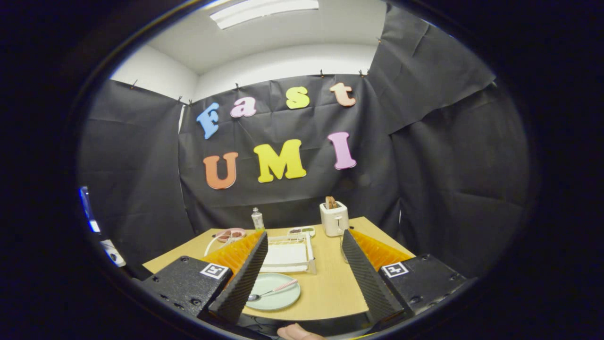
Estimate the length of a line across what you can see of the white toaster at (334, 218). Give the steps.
Actual span ≈ 12.9 cm
Edge pixels: (321, 220), (348, 217)
Span in pixels = √((348 − 321)² + (220 − 217)²) = 27 px
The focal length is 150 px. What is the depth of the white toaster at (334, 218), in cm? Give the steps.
Depth = focal length × actual span ÷ span in pixels = 150 × 12.9 ÷ 27 = 71.7 cm
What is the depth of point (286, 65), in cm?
109.6
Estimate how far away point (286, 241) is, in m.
0.675
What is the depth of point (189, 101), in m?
1.012
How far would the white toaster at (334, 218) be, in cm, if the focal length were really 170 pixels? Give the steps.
Depth = focal length × actual span ÷ span in pixels = 170 × 12.9 ÷ 27 = 81.2 cm
